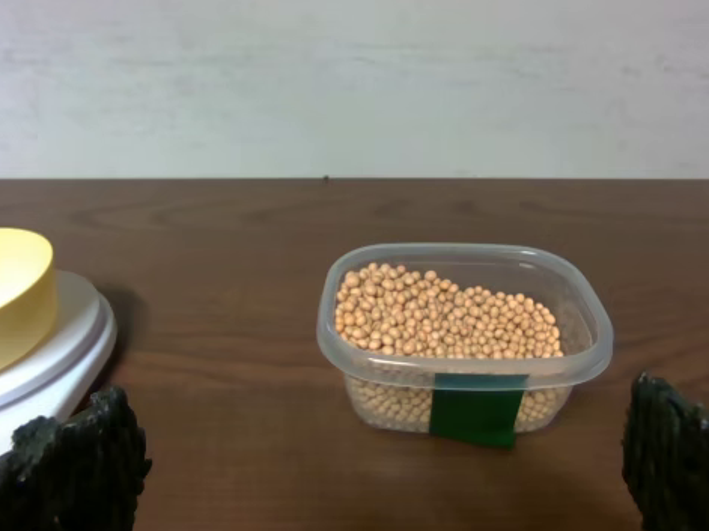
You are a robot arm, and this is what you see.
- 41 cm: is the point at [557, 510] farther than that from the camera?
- nope
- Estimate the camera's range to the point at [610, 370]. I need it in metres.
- Approximately 0.329 m.
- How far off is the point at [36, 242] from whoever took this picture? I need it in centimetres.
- The point at [36, 242] sits about 32.2 cm away.
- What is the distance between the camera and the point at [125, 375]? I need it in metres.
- Approximately 0.338 m.
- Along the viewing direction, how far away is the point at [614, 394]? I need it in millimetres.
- Close to 311 mm.
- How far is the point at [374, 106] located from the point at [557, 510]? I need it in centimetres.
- They're about 45.6 cm apart.
